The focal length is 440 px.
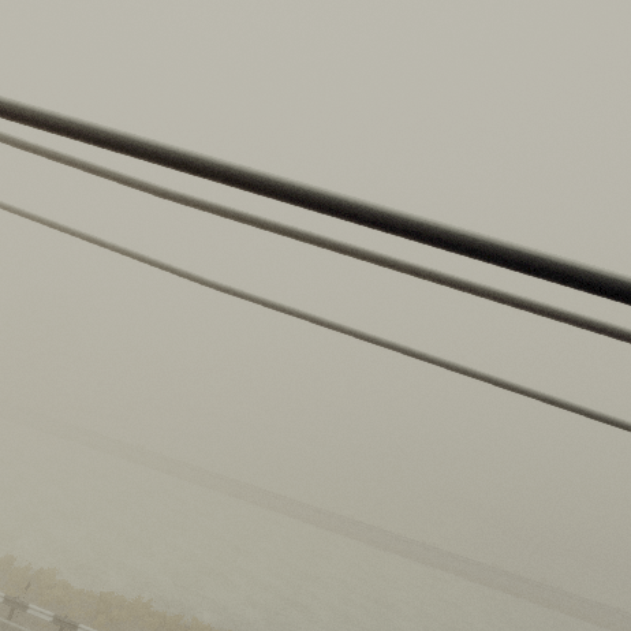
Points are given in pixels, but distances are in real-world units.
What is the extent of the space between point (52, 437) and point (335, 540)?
32.2 m

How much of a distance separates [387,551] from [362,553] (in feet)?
11.3

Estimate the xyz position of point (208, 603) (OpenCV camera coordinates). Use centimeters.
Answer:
(-545, 1465, 2085)

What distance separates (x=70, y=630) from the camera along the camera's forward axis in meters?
14.0

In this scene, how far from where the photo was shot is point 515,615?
32.5 m

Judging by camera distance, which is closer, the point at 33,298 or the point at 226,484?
the point at 226,484

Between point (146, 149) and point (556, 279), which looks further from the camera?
point (146, 149)

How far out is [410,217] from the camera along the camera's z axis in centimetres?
128

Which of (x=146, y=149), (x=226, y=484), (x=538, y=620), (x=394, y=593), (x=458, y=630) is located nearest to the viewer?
(x=146, y=149)

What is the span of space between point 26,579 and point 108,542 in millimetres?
8196

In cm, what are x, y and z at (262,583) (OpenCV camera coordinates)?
(-320, 1640, 2514)

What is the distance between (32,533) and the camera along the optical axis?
23.1 m

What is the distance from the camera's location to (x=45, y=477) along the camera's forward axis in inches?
1315

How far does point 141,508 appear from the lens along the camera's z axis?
32.8 meters

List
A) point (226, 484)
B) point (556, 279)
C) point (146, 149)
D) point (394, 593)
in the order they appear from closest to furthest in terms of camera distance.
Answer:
point (556, 279), point (146, 149), point (394, 593), point (226, 484)

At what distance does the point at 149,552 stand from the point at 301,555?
1233 cm

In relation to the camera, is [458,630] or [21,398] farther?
[21,398]
